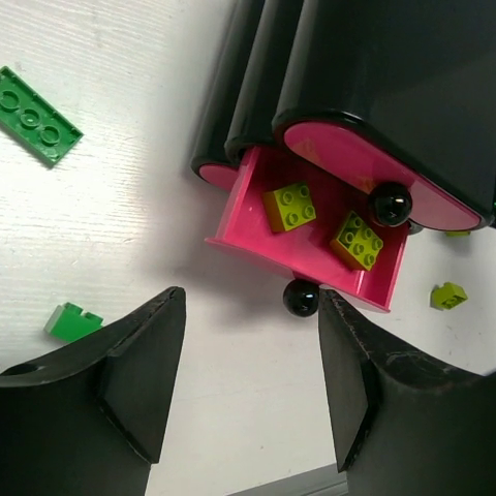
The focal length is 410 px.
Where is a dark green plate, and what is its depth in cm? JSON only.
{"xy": [27, 100], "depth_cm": 28.2}
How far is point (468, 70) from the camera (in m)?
0.28
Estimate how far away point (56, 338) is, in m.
0.29
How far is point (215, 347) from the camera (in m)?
0.37
